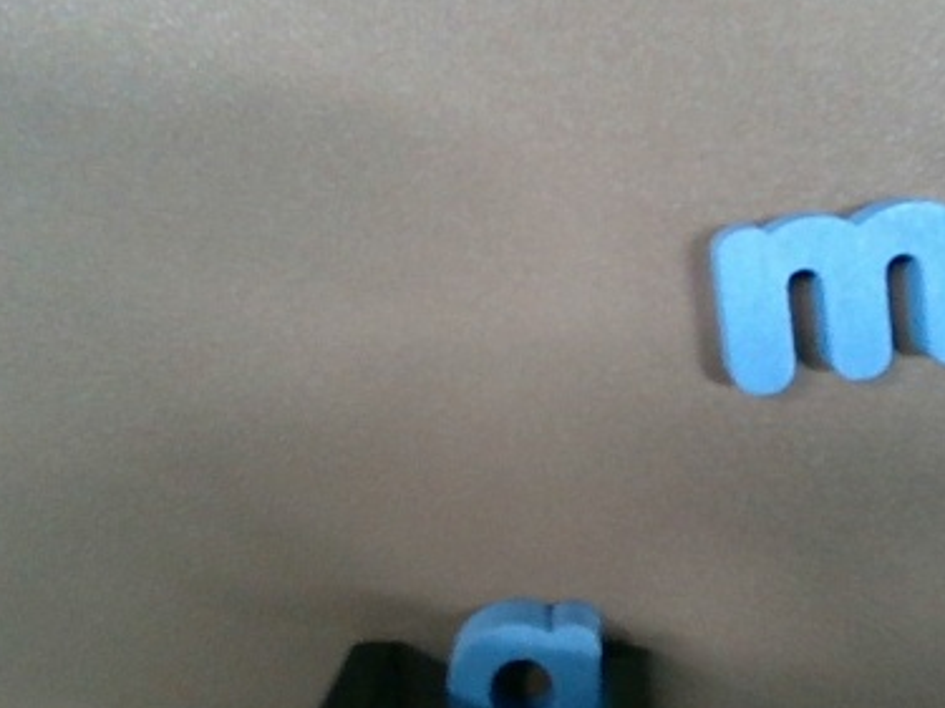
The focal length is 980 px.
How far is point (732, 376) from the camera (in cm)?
13.9
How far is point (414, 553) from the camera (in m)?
0.150
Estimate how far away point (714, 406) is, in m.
0.145
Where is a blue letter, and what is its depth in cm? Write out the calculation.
Position in the image: (757, 263)
Edge pixels: (838, 217), (863, 378)
Size in pixels = √((863 − 838)² + (378 − 217)²) = 163 px
Real size ≈ 2.3 cm
Depth = focal length × real size ÷ size in pixels = 980 × 2.3 ÷ 163 = 13.8 cm
